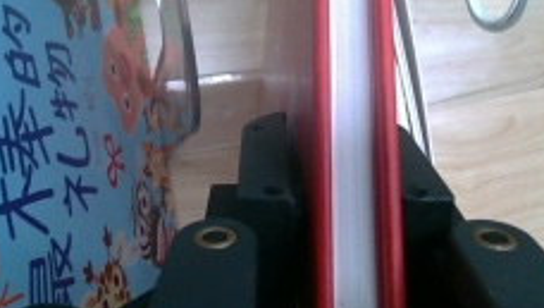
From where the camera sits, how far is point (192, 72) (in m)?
0.194

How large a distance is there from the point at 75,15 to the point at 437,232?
17.5 centimetres

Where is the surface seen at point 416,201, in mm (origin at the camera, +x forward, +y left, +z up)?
(81, -22, -7)

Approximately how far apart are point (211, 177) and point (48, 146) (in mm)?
156

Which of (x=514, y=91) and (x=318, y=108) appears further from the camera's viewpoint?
(x=514, y=91)

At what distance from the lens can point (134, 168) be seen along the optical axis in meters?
0.248

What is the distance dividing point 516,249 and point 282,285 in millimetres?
36

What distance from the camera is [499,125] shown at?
1.270 feet

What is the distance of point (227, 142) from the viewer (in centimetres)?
32.4

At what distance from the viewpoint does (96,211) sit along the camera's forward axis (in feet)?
0.647

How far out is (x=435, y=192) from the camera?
0.083m

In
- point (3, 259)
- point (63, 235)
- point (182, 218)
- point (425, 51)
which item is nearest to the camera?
point (3, 259)

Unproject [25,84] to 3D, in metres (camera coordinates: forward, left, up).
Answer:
(0.159, 0.076, 0.021)

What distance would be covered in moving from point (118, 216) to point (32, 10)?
0.089 m

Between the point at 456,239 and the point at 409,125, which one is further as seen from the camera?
the point at 409,125

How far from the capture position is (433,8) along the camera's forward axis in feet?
1.239

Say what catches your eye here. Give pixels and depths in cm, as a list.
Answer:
- red book [347, 89]: 7.9 cm

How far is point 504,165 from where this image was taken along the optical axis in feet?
1.264
